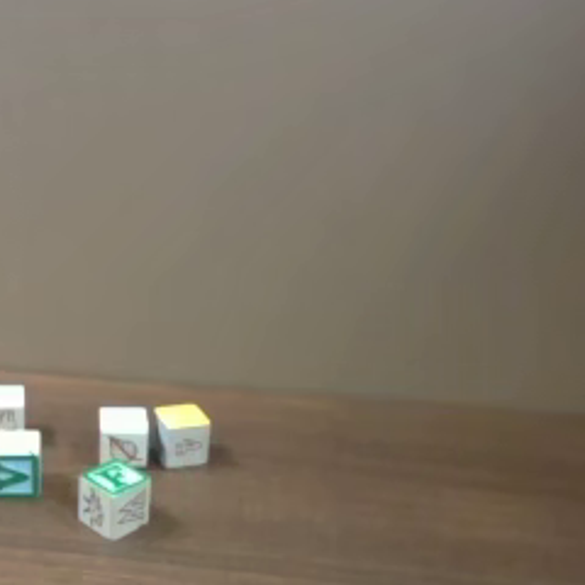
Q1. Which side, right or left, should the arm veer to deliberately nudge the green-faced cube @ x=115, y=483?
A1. left

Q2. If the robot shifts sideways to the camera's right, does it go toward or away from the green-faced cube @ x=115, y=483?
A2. away from

